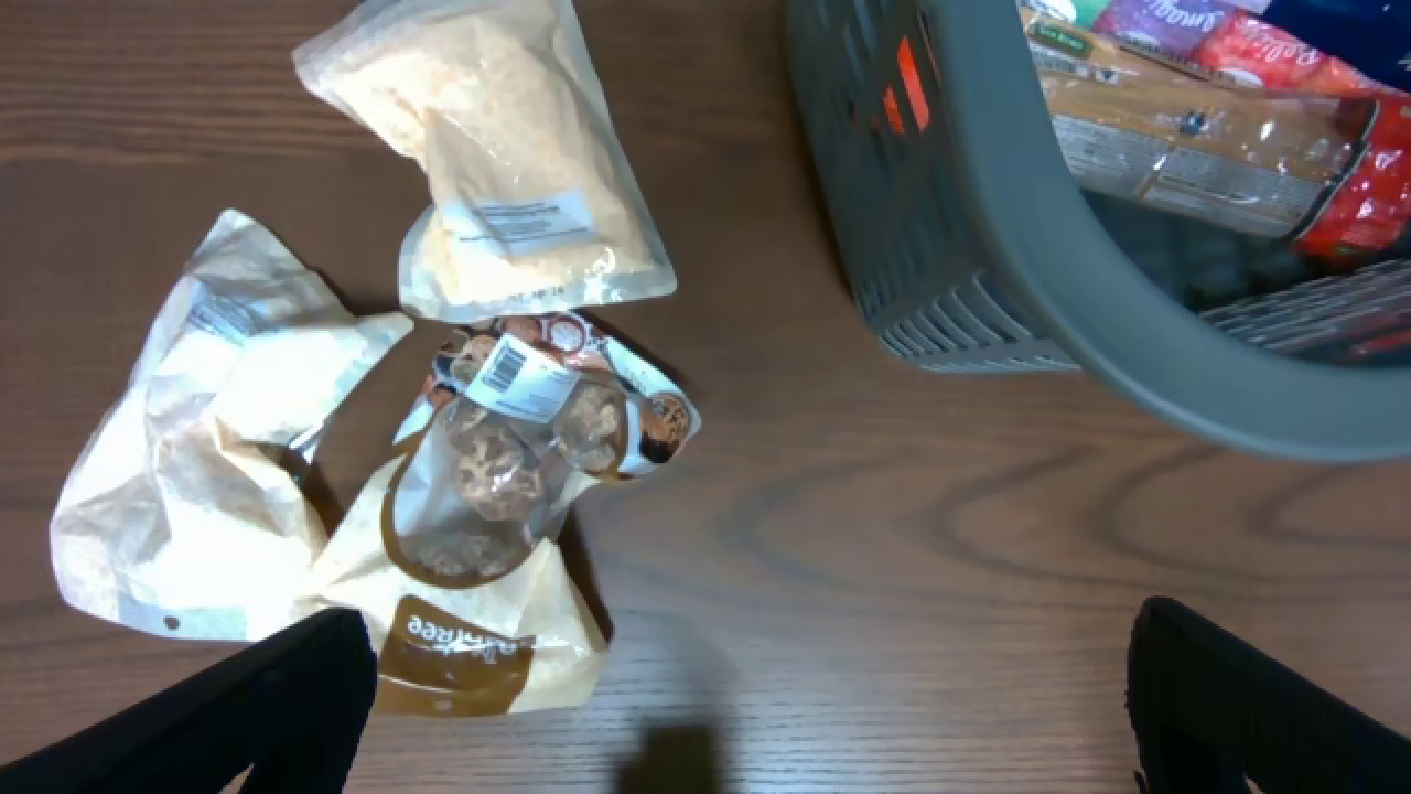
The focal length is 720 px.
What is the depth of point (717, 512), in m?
0.40
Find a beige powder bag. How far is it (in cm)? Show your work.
Position in the image: (184, 530)
Opposite edges: (140, 628), (316, 275)
Apparent span = sqrt((316 - 140)**2 + (628 - 275)**2) = 394 px
True span ~ 20.2 cm
Distance = focal length * true span / apparent span = 720 * 20.2 / 394 = 36.9 cm
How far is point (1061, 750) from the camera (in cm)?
39.5
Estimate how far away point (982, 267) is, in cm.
19.1
